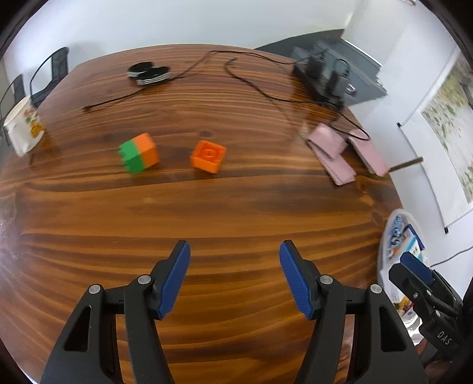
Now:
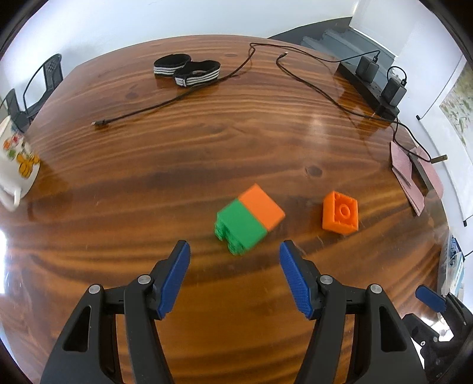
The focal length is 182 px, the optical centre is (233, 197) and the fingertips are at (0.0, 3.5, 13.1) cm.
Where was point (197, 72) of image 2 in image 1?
[154, 75]
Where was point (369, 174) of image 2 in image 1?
[270, 141]
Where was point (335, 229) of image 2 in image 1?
[198, 164]
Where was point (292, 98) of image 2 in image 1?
[218, 90]
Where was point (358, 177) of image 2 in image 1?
[252, 141]
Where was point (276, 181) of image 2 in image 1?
[172, 138]
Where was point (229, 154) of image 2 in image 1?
[150, 124]
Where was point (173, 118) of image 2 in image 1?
[128, 105]
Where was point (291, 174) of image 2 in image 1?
[186, 135]
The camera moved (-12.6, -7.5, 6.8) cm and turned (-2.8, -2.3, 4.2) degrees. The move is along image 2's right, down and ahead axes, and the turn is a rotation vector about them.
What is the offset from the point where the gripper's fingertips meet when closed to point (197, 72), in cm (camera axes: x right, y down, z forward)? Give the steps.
Same point in image 1: (154, 75)
Lens distortion: too large to triangulate
Depth ≈ 22.9 cm
Right of the camera ≈ -5.6 cm
Down from the camera ≈ -19.4 cm
From the fingertips = (right, down, depth) - fingertips = (-5.6, -19.4, 22.9) - (0.0, 3.5, 13.1) = (-5.6, -22.9, 9.8) cm
Would the fingertips close on that exact spot? no
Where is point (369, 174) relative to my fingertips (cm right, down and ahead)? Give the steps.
Same point in image 1: (270, 141)
Lens distortion: too large to triangulate
Depth ≈ 19.8 cm
Right of the camera ≈ 18.9 cm
Down from the camera ≈ -3.2 cm
From the fingertips = (right, down, depth) - fingertips = (18.9, -3.2, 19.8) - (0.0, 3.5, 13.1) = (18.9, -6.7, 6.7) cm
Would the fingertips close on that exact spot? no
